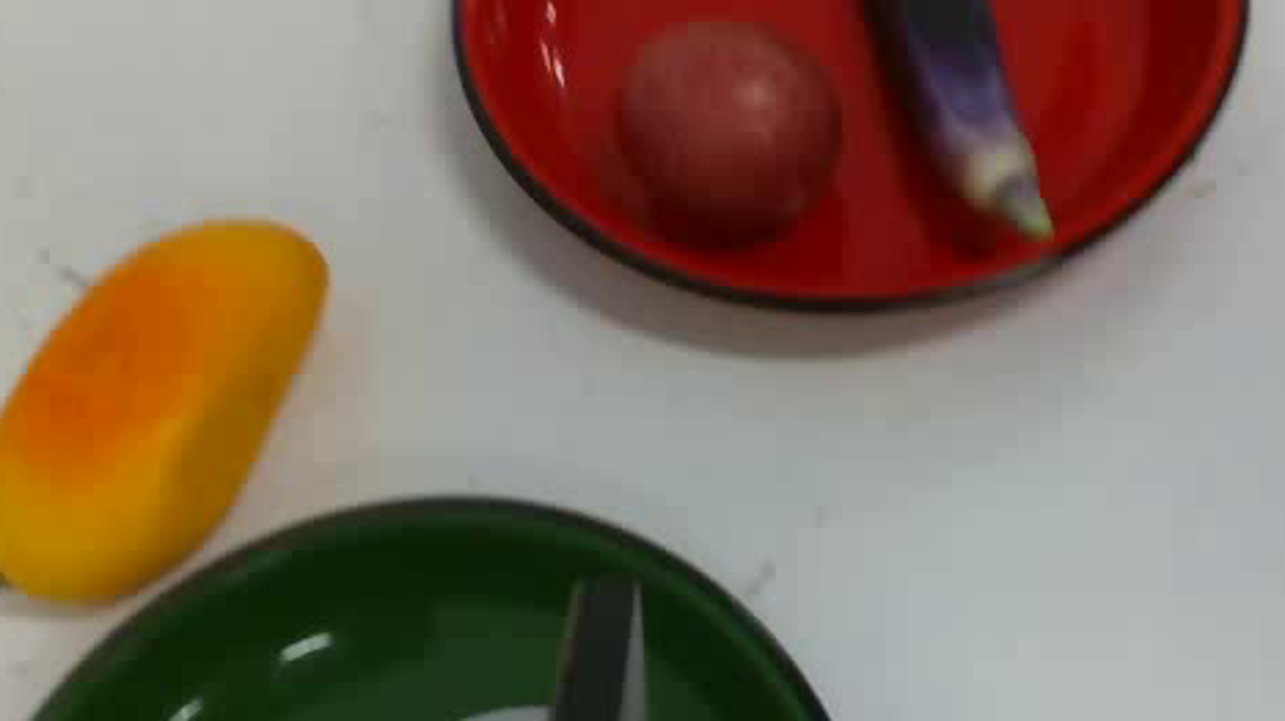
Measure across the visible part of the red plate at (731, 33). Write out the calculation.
Physical size: about 23.5 cm
Endpoints: (455, 33), (1242, 33)
Size in pixels = 1242 - 455 = 787 px
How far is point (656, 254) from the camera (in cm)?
46.6
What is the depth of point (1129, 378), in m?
0.475
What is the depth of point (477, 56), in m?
0.506
